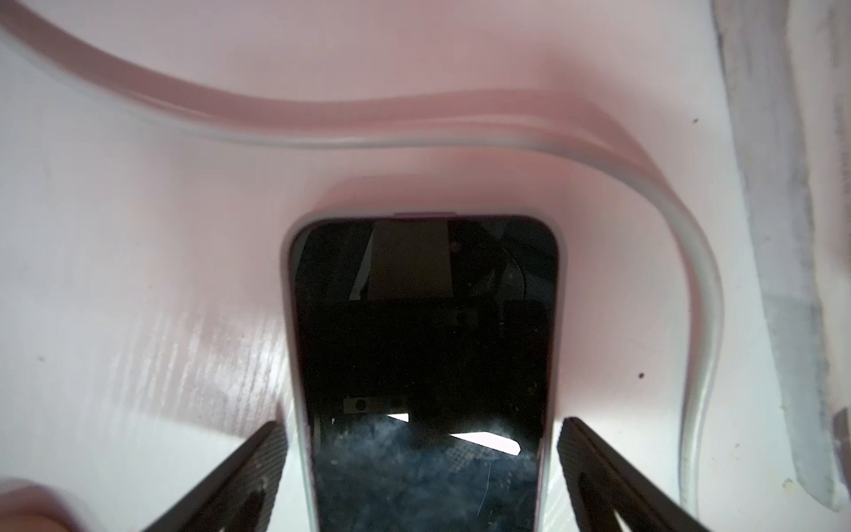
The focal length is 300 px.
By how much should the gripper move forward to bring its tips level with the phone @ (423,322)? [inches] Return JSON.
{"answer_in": 0.3}
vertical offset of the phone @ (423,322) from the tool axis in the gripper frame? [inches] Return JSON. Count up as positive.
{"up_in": 1.3}
